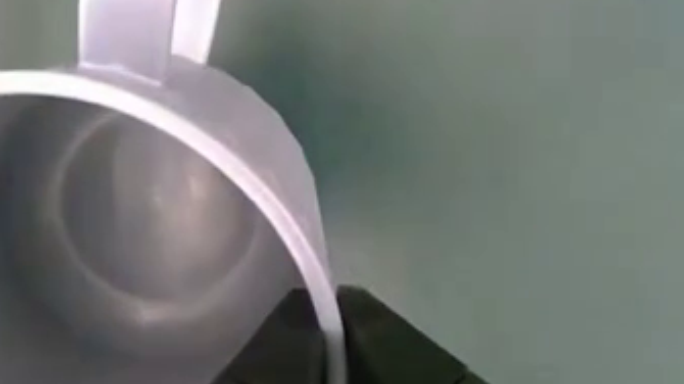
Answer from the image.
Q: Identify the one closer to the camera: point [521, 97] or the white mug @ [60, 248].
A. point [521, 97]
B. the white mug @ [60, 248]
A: B.
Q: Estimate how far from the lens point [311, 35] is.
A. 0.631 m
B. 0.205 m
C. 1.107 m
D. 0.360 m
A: B.
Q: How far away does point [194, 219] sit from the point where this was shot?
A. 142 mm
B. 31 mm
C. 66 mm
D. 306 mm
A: A.
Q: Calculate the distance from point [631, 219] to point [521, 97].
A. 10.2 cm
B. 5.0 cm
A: B.
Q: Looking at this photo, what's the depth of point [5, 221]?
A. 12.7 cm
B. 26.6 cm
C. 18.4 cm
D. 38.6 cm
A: A.
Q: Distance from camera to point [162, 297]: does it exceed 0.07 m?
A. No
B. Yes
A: B.
